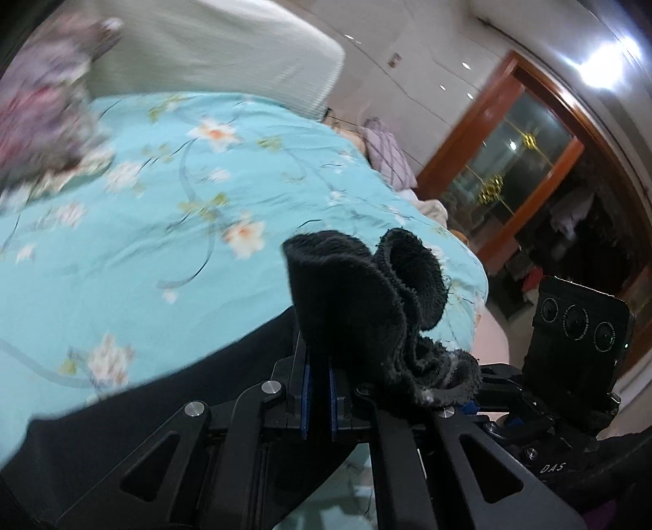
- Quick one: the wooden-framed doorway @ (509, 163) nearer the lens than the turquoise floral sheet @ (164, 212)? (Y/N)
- N
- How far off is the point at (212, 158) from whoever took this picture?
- 0.33m
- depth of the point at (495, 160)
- 1.78m
